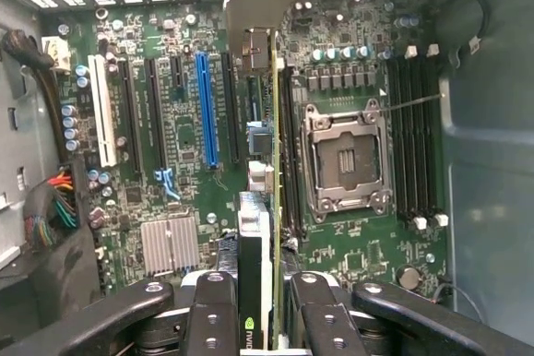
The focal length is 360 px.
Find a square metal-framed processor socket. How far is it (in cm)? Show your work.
Location: (344, 159)
Opposite edges: (342, 113), (350, 210)
Span in pixels = √((350 - 342)² + (210 - 113)²) = 97 px
True span ≈ 8.4 cm
Distance = focal length · true span / span in pixels = 360 · 8.4 / 97 = 31.2 cm
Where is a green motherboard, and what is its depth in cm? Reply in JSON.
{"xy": [174, 135], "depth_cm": 29.9}
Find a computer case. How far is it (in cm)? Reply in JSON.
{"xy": [480, 145], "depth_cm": 28.5}
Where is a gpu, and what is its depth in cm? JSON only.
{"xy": [253, 265], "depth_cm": 12.1}
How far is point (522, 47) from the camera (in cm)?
24.3
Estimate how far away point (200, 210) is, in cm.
30.6
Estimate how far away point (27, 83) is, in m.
0.25
